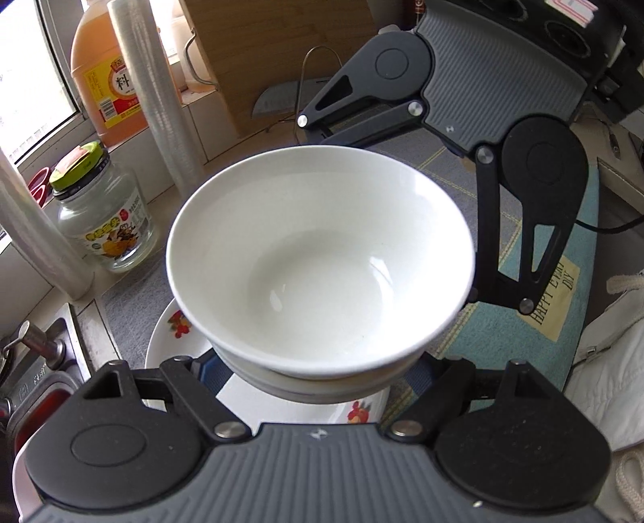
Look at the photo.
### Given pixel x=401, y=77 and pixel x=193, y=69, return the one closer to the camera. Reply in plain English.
Between pixel x=401, y=77 and pixel x=193, y=69, the one closer to the camera is pixel x=401, y=77.

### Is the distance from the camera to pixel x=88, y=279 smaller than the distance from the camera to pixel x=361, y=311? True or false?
False.

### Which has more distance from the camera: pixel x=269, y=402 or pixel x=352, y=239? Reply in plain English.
Of the pair pixel x=352, y=239 and pixel x=269, y=402, the one farther out is pixel x=269, y=402.

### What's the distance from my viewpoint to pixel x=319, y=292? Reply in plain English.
In camera coordinates, pixel x=319, y=292 has a depth of 13.0 centimeters.

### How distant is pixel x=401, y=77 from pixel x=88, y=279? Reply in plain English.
Pixel x=88, y=279 and pixel x=401, y=77 are 40.3 centimeters apart.

